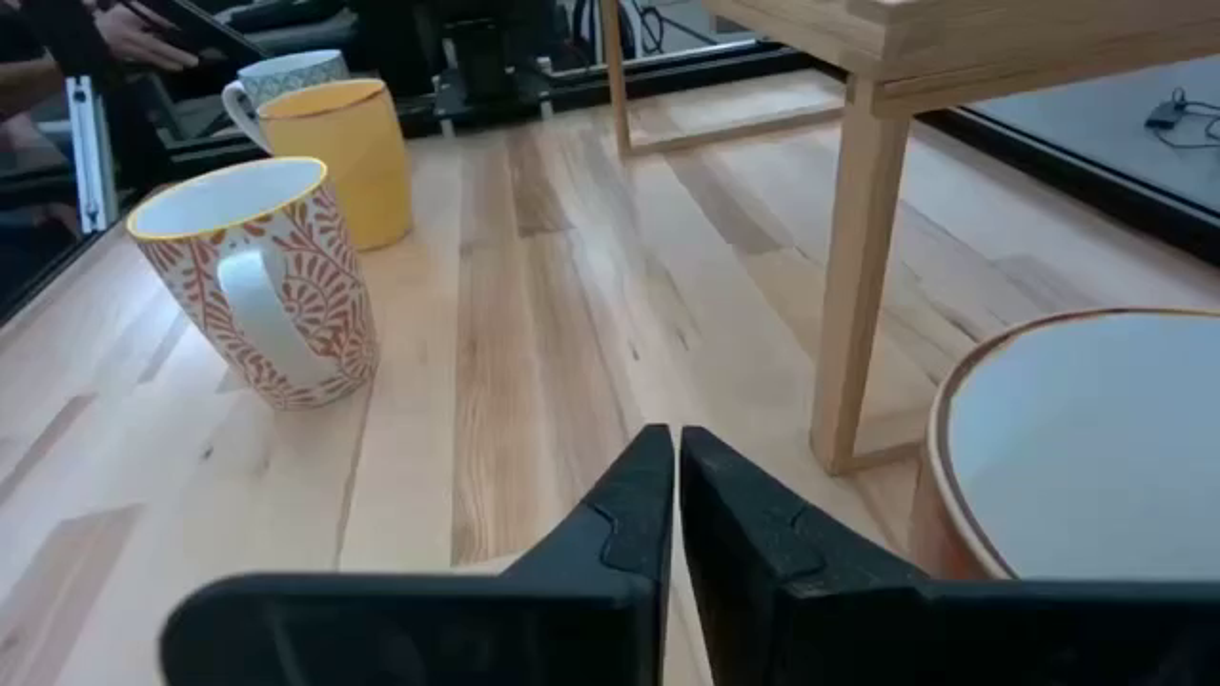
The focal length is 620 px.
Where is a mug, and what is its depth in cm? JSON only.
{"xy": [239, 235], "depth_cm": 25.8}
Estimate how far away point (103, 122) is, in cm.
60.9
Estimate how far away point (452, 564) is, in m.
0.235
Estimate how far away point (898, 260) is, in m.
0.371
